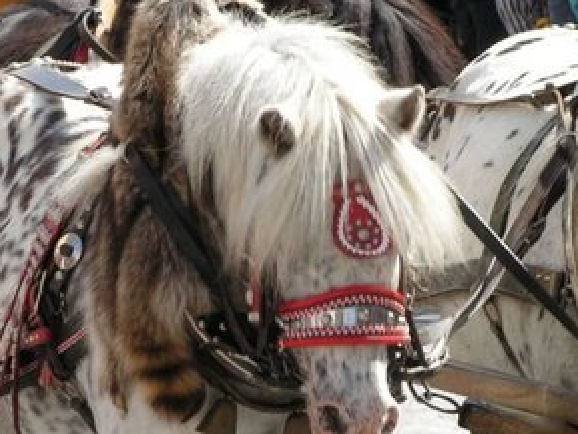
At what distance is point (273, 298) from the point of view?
311 inches

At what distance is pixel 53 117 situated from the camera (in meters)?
10.1

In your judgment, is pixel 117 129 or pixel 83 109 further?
pixel 83 109

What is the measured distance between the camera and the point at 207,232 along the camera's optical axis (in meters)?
8.18

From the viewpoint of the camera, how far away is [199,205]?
26.7 feet

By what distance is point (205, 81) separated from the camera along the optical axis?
8143 mm

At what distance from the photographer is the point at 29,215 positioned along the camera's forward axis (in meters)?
9.65

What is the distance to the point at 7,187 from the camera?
32.9ft

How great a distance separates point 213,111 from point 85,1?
500cm

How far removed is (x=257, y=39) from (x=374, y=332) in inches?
32.0

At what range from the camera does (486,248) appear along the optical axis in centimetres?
959

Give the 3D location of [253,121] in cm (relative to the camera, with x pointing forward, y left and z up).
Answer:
(779, 6, 17)

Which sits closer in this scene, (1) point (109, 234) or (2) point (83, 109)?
(1) point (109, 234)

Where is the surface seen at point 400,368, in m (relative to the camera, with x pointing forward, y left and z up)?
(7.86, -0.20, -0.27)

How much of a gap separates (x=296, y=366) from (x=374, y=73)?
2.42ft

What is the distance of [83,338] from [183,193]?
2.37 ft

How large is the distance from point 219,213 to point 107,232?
0.53 meters

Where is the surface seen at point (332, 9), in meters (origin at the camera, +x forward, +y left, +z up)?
(11.63, -0.11, 0.54)

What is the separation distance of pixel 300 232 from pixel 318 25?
3.14 feet

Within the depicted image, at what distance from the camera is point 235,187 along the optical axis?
25.9ft

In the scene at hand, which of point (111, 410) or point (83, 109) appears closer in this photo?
point (111, 410)
